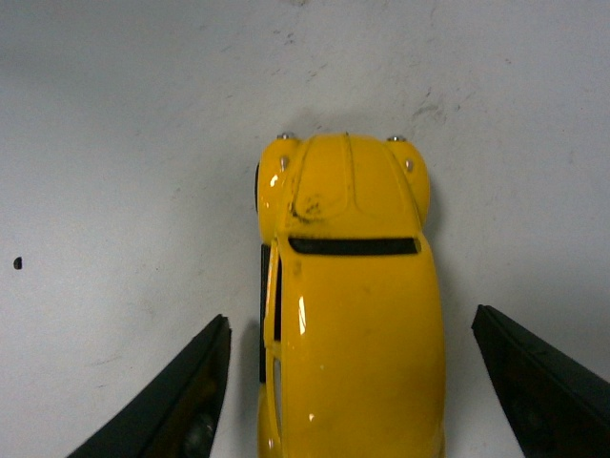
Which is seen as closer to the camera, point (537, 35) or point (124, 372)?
point (124, 372)

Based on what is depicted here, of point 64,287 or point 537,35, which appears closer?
point 64,287

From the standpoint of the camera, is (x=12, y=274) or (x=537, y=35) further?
(x=537, y=35)

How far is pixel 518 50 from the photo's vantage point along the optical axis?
0.144 m

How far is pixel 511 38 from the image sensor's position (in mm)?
145

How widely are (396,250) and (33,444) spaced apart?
0.363 ft

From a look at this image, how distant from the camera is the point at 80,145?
0.401 ft

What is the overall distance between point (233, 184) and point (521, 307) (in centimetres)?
10.2

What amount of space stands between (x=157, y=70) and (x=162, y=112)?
0.053ft

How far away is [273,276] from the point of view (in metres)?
0.092

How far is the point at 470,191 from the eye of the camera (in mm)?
130

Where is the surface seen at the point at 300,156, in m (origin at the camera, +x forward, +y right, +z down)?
(0.100, -0.001, -0.020)

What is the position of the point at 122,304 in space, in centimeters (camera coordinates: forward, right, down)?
(11.2, -5.4, 2.1)

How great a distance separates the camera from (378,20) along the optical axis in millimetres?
141

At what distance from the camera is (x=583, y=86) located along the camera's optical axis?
0.142 metres

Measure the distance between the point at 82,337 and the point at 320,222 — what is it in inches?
3.09

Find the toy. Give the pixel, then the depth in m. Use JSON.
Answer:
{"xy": [348, 316], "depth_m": 0.083}

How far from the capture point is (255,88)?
130mm
